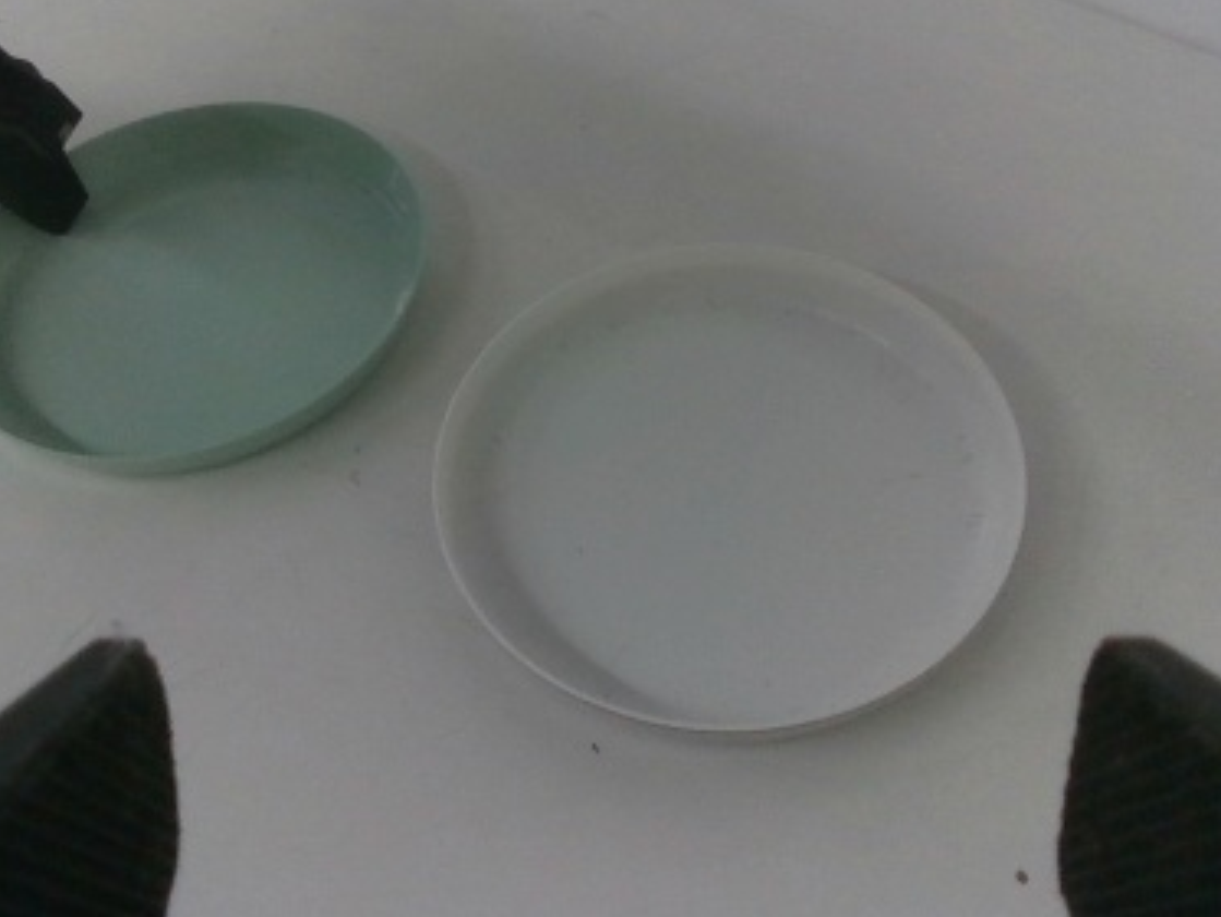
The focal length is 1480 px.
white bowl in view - 1
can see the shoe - 0
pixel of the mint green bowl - 204,280
